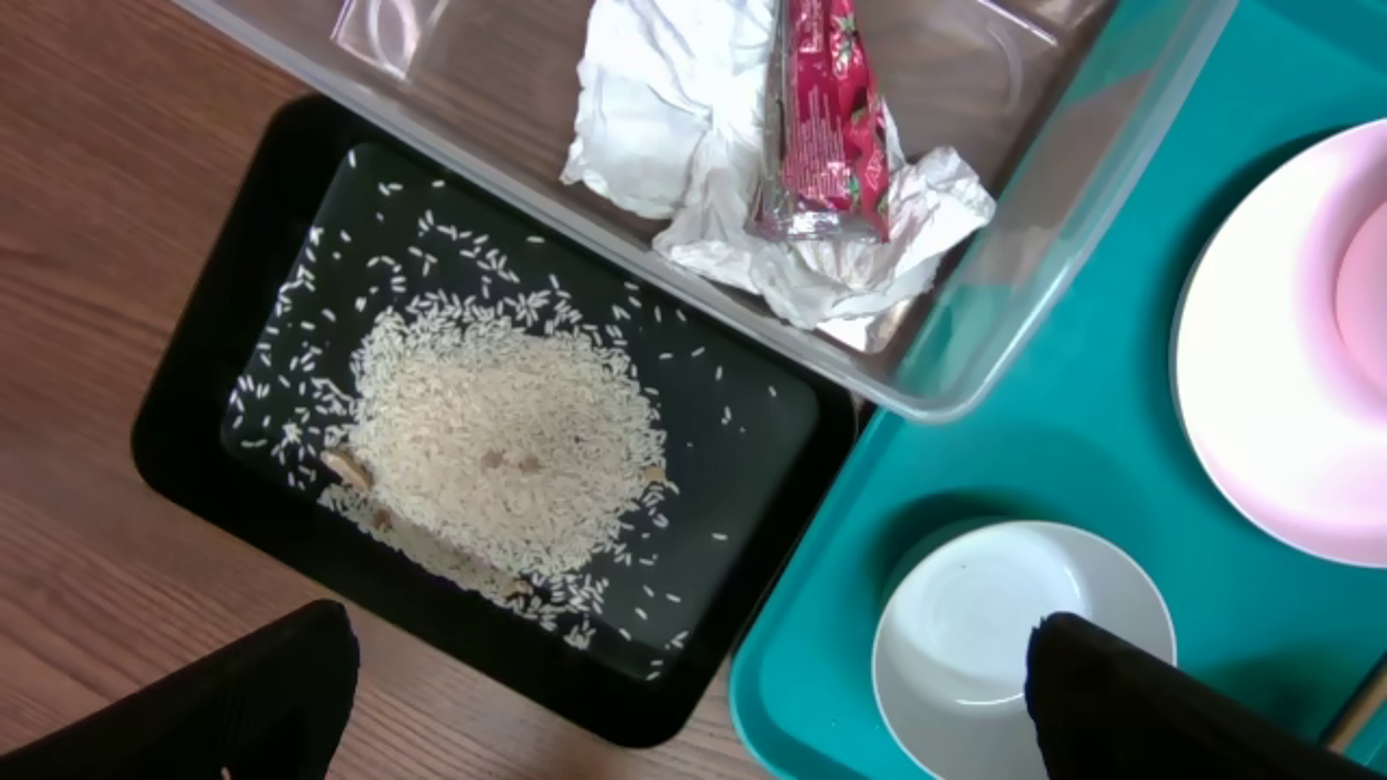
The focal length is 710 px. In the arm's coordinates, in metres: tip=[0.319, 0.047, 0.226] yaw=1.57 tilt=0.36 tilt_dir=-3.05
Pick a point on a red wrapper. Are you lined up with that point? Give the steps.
Red wrapper: pixel (826, 180)
Going straight down, the gripper lands at: (711, 419)
Error right in the image ≈ 0.042 m
Error up in the image ≈ 0.096 m
Image right, in the arm's axes = (cos(yaw), sin(yaw)) = (cos(1.57), sin(1.57)) = (0.001, 1.000)
Image up, in the arm's axes = (-sin(yaw), cos(yaw)) = (-1.000, 0.001)
Move = error right * image right + error up * image up = 0.042 * (0.001, 1.000) + 0.096 * (-1.000, 0.001) = (-0.096, 0.042) m
New position = tip + move = (0.319, 0.047) + (-0.096, 0.042) = (0.223, 0.089) m
Length of the move = sqrt((-0.096)^2 + 0.042^2) = 0.105 m
Lined up (within 0.02 m)? 0.105 >= 0.02, so no
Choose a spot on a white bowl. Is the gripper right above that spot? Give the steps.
White bowl: pixel (1023, 570)
Going straight down, the gripper lands at: (711, 419)
Error right in the image ≈ 0.145 m
Error up in the image ≈ -0.067 m
Image right, in the arm's axes = (cos(yaw), sin(yaw)) = (cos(1.57), sin(1.57)) = (0.001, 1.000)
Image up, in the arm's axes = (-sin(yaw), cos(yaw)) = (-1.000, 0.001)
Move = error right * image right + error up * image up = 0.145 * (0.001, 1.000) + (-0.067) * (-1.000, 0.001) = (0.067, 0.145) m
New position = tip + move = (0.319, 0.047) + (0.067, 0.145) = (0.386, 0.192) m
Length of the move = sqrt(0.067^2 + 0.145^2) = 0.160 m
Lined up (within 0.02 m)? 0.160 >= 0.02, so no
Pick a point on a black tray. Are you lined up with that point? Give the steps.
Black tray: pixel (224, 488)
Going straight down, the gripper lands at: (711, 419)
Error right in the image ≈ -0.228 m
Error up in the image ≈ -0.036 m
Image right, in the arm's axes = (cos(yaw), sin(yaw)) = (cos(1.57), sin(1.57)) = (0.001, 1.000)
Image up, in the arm's axes = (-sin(yaw), cos(yaw)) = (-1.000, 0.001)
Move = error right * image right + error up * image up = -0.228 * (0.001, 1.000) + (-0.036) * (-1.000, 0.001) = (0.036, -0.228) m
New position = tip + move = (0.319, 0.047) + (0.036, -0.228) = (0.355, -0.181) m
Length of the move = sqrt(0.036^2 + (-0.228)^2) = 0.231 m
Lined up (within 0.02 m)? 0.231 >= 0.02, so no
